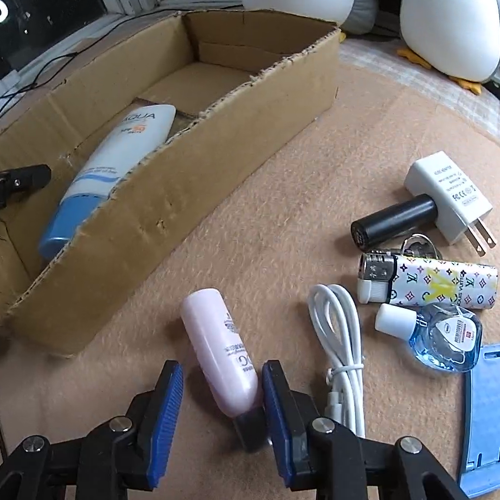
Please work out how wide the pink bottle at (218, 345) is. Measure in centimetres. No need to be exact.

Just about 2 centimetres.

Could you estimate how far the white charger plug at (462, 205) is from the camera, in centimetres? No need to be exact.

About 11 centimetres.

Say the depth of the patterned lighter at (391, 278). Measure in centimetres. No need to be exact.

It's roughly 12 centimetres from the lens.

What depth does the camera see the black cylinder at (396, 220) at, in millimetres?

Close to 124 millimetres.

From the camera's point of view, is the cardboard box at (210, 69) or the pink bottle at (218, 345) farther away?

the cardboard box

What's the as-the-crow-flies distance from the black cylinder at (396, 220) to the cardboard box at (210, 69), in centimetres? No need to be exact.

roughly 22 centimetres

